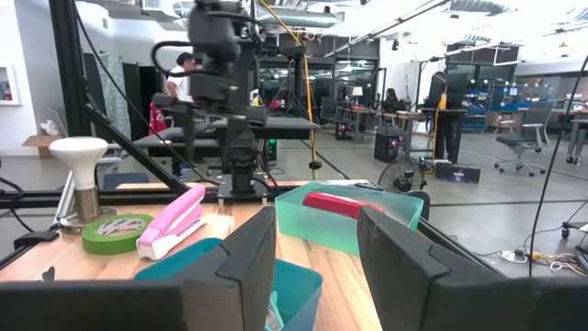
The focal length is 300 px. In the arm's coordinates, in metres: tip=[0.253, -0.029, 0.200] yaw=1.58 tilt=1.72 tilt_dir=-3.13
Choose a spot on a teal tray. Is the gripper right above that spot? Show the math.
Teal tray: pixel (313, 224)
Spot straight below the gripper: below the picture
Gap right in the picture ≈ 0.038 m
Gap up in the picture ≈ 0.408 m
Picture right, in the arm's axes = (cos(yaw), sin(yaw)) = (cos(1.58), sin(1.58)) = (-0.009, 1.000)
Picture up, in the arm's axes = (-sin(yaw), cos(yaw)) = (-1.000, -0.009)
Move = gap right × picture right + gap up × picture up = 0.038 × (-0.009, 1.000) + 0.408 × (-1.000, -0.009) = (-0.408, 0.034) m
New position = tip + move = (0.253, -0.029) + (-0.408, 0.034) = (-0.155, 0.005) m
Distance to move = √((-0.408)² + 0.034²) = 0.409 m
Lined up (within 0.02 m)? 0.409 ≥ 0.02, so no
